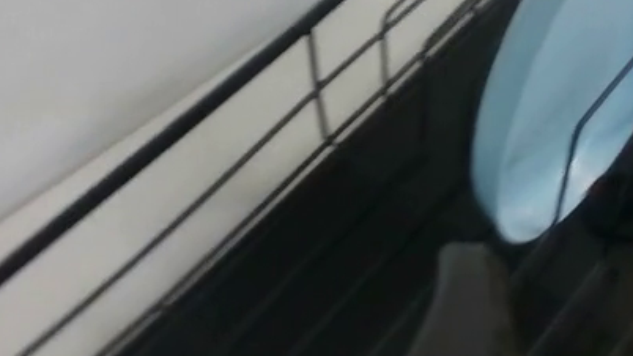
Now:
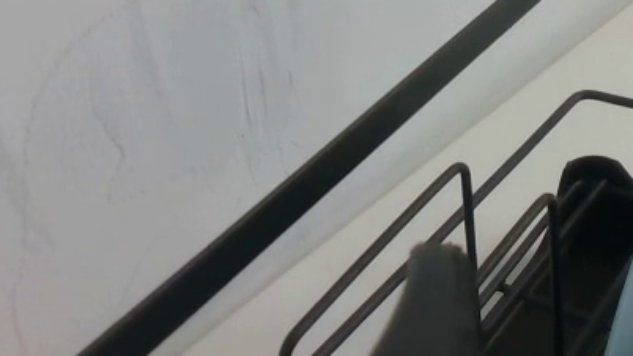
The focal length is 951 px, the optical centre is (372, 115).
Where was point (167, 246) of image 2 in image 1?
out of view
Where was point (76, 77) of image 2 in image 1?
out of view
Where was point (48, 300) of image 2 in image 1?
[261, 2]
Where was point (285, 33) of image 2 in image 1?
out of view
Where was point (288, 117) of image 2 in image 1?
out of view
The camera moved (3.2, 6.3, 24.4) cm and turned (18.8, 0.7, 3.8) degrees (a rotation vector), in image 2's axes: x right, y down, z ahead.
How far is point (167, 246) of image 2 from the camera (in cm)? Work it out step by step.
In image 1: out of view, so can't triangulate
Depth by eye ≈ 32.9 cm
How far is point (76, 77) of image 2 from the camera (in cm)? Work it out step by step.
In image 1: out of view, so can't triangulate
Depth by eye ≈ 28.3 cm
